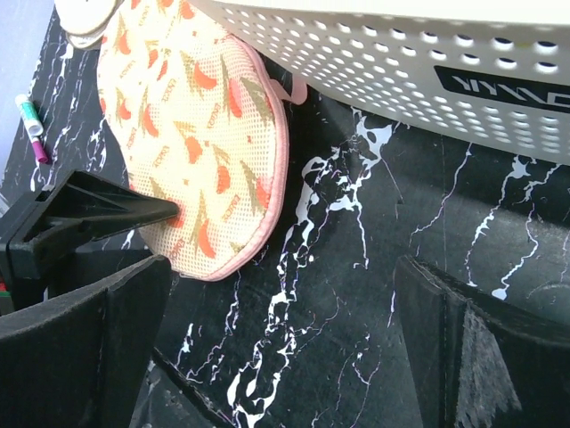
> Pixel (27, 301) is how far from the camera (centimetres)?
23.6
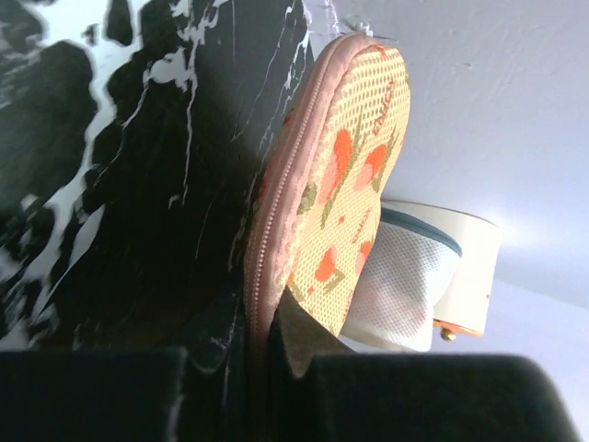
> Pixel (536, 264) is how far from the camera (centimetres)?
75.0
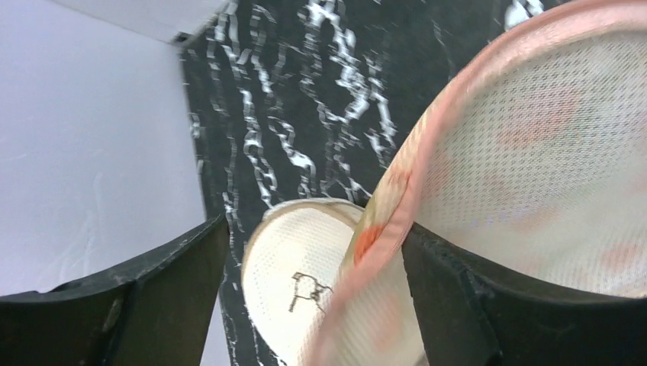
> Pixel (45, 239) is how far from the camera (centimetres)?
33.2
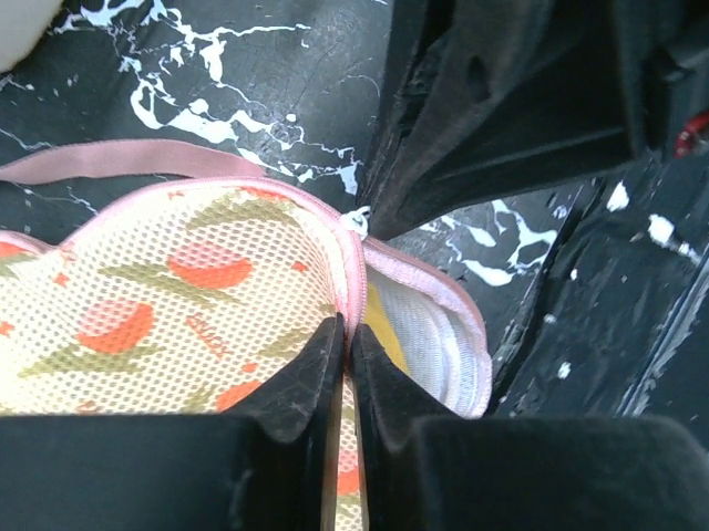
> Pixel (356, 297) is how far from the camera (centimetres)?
14.4
